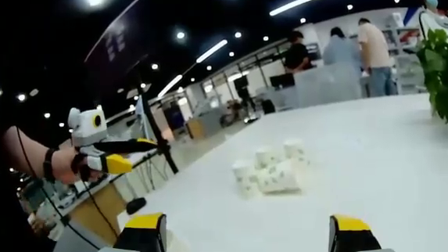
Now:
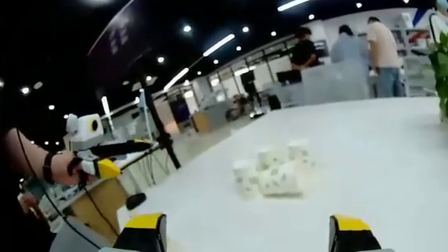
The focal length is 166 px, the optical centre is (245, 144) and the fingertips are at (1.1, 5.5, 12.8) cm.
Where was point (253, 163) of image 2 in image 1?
[252, 162]
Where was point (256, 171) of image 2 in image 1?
[254, 170]
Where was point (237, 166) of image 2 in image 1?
[236, 165]
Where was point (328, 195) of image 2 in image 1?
[325, 190]
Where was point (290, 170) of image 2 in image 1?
[288, 168]
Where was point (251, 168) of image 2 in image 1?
[250, 167]
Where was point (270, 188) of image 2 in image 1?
[269, 185]
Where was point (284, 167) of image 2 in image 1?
[282, 165]
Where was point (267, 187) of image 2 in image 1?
[266, 184]
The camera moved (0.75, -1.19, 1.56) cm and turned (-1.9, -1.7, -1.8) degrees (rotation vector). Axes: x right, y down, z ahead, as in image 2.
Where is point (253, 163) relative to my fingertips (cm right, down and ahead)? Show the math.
In image 1: (252, 162)
Lens distortion: small
Without the rotation = (252, 162) rotated by (1.9, 1.7, 1.8) degrees = (256, 157)
Shift in y = 157 - 163 = -6 px, too small to triangulate
Depth: about 36.3 cm
Right of the camera = (x - centre x) * depth / focal length = (253 - 245) * 36.3 / 166 = 1.7 cm
Down from the camera = (y - centre y) * depth / focal length = (163 - 144) * 36.3 / 166 = 4.2 cm
From the fingertips = (right, down, depth) - fingertips = (1.7, 4.2, 36.3) - (1.1, 5.5, 12.8) = (0.6, -1.3, 23.5) cm
Between the fingers? no
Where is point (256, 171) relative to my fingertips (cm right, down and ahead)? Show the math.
In image 1: (254, 170)
Lens distortion: small
Without the rotation = (254, 170) rotated by (1.9, 1.7, 1.8) degrees = (258, 165)
Shift in y = 165 - 171 = -6 px, too small to triangulate
Depth: about 35.5 cm
Right of the camera: about 2.2 cm
Down from the camera: about 6.0 cm
From the fingertips = (right, down, depth) - fingertips = (2.2, 6.0, 35.5) - (1.1, 5.5, 12.8) = (1.1, 0.5, 22.7) cm
Between the fingers? no
